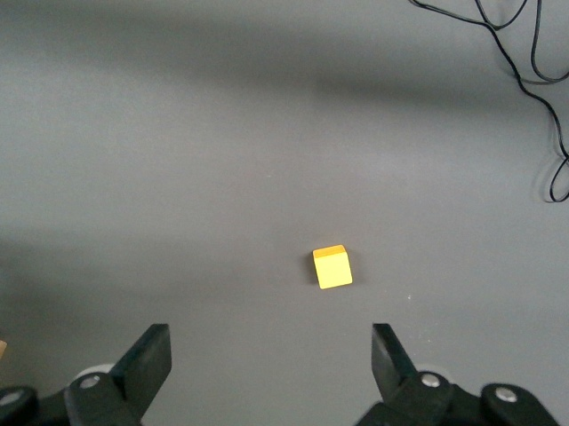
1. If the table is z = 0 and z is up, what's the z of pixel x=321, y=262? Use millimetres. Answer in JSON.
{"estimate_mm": 50}
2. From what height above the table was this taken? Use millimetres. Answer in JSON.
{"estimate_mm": 551}
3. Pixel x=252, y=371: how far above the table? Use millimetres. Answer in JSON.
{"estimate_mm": 0}
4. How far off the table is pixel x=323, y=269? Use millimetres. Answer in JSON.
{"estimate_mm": 51}
